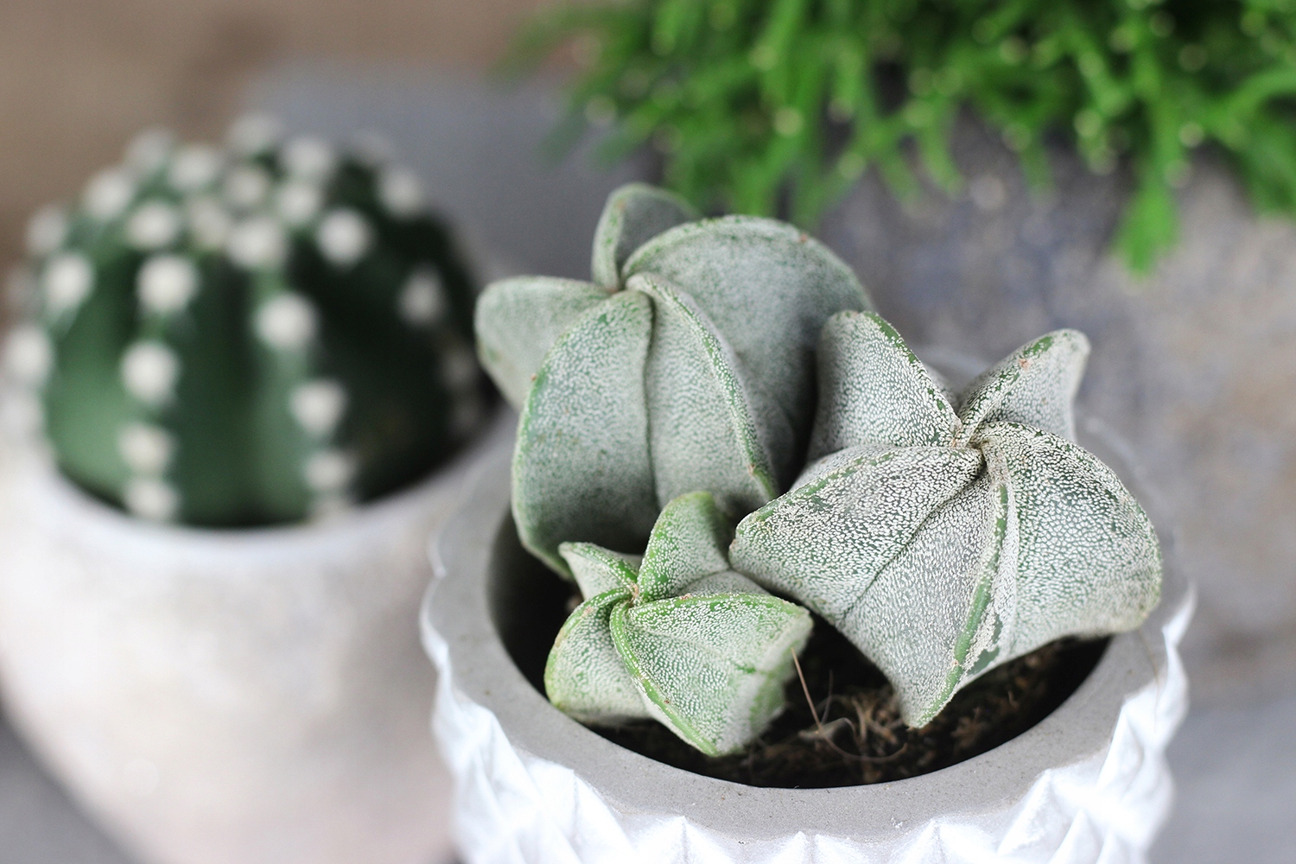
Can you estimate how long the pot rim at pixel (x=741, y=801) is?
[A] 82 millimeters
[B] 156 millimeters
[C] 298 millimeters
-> A
